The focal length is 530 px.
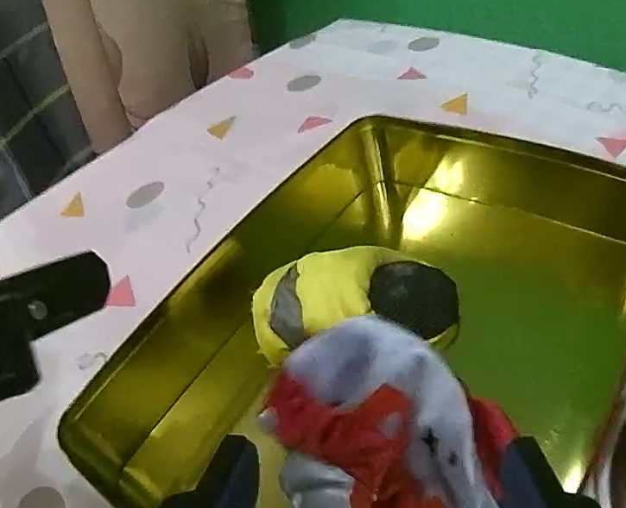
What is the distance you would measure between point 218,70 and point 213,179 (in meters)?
0.333

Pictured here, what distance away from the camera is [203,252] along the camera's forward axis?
0.310 metres

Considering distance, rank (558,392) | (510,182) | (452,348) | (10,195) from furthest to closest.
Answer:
(10,195), (510,182), (452,348), (558,392)

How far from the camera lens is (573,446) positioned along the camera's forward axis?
173 millimetres

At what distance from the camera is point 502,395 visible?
0.654 feet

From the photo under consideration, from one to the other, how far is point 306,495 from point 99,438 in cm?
9.6

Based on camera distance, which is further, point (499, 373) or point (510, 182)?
point (510, 182)

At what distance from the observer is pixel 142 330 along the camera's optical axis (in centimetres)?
21.2

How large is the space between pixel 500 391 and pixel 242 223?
13.6 centimetres

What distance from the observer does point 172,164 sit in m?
0.408

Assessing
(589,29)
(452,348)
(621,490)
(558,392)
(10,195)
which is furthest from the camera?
(10,195)

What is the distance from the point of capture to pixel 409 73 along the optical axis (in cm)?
43.1

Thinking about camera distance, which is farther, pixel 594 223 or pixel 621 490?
pixel 594 223

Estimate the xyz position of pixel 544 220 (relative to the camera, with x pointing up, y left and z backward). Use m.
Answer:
(0.020, -0.122, -0.263)

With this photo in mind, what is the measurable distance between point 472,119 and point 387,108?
69 mm

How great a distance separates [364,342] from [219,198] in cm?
19.6

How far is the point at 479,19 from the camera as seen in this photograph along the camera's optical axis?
0.458 m

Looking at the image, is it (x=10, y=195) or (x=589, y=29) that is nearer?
(x=589, y=29)

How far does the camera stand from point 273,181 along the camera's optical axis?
1.138 ft

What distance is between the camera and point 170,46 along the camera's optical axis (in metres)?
0.536

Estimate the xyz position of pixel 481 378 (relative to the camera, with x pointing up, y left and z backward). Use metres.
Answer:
(-0.051, -0.069, -0.208)

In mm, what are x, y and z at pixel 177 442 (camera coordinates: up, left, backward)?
(-82, 61, -219)
